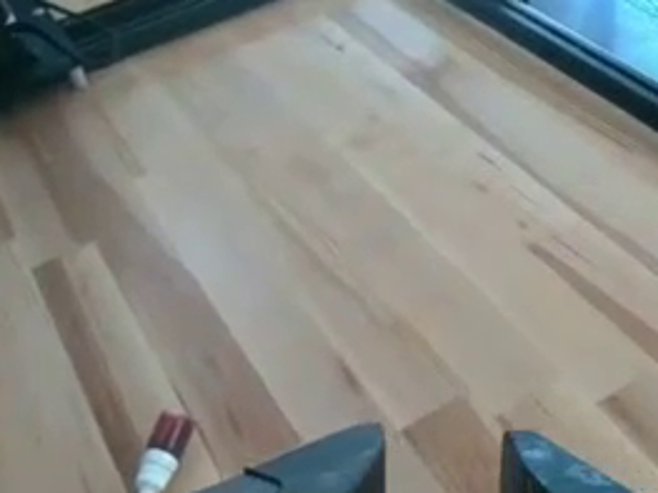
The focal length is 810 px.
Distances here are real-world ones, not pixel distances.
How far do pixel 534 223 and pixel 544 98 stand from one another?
0.138 m

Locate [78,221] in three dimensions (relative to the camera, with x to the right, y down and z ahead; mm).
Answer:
(-170, -16, 570)

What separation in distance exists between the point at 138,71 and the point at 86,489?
40.6 centimetres

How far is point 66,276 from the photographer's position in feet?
1.737

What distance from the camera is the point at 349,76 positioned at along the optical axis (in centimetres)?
65.4

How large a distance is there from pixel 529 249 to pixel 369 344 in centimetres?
11.6

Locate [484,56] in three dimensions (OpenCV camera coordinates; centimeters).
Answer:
(12.3, -14.7, 64.6)

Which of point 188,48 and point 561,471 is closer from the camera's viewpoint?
point 561,471

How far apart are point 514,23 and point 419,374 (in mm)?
349

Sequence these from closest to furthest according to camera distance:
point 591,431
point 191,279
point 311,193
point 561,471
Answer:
point 561,471 < point 591,431 < point 191,279 < point 311,193

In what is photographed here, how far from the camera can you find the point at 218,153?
60.5 cm

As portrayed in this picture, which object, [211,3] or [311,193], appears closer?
[311,193]

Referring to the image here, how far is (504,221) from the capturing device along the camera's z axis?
0.503 meters

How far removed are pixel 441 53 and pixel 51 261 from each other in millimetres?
336

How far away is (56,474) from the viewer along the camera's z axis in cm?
41.6

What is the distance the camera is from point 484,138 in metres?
0.570

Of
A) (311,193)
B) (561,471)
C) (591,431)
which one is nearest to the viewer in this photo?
(561,471)

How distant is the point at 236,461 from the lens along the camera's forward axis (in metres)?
0.403

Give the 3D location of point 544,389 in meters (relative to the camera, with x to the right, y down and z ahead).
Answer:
(0.110, 0.073, 0.405)

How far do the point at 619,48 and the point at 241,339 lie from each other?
6.438ft

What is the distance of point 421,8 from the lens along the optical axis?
717 mm

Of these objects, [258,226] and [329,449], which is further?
[258,226]

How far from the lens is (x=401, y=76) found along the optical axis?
642mm
